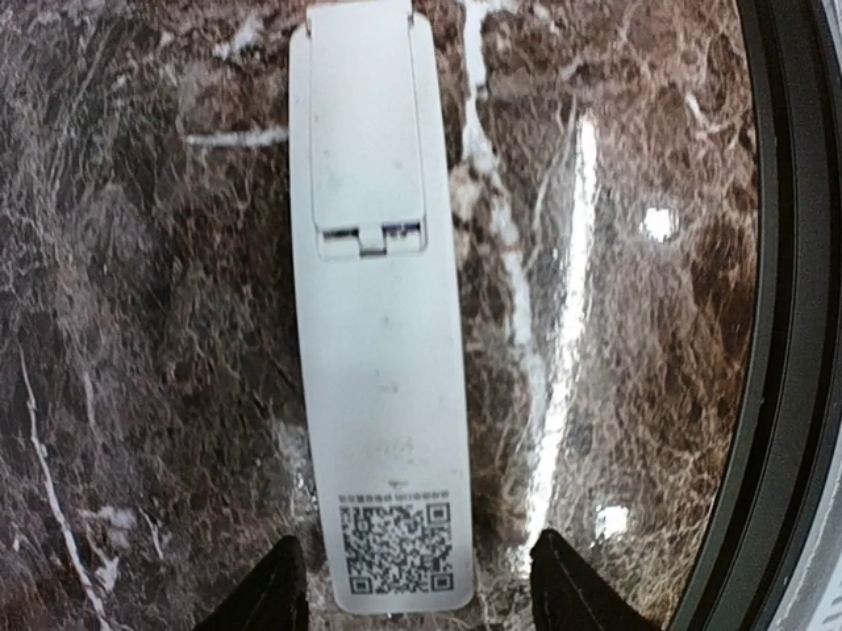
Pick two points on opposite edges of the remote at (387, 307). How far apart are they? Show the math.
True size: about 3.5 cm
Endpoints: (296, 315), (458, 301)
Size in the image = sqrt((458 - 296)^2 + (315 - 301)^2) = 163 px
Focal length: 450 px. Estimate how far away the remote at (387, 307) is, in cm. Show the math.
Depth = focal length * true size / size in the image = 450 * 3.5 / 163 = 9.7 cm
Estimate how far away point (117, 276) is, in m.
0.118
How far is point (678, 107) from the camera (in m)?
0.112
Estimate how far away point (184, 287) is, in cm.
11.8
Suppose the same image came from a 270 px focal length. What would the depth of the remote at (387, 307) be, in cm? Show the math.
Depth = focal length * true size / size in the image = 270 * 3.5 / 163 = 5.8 cm
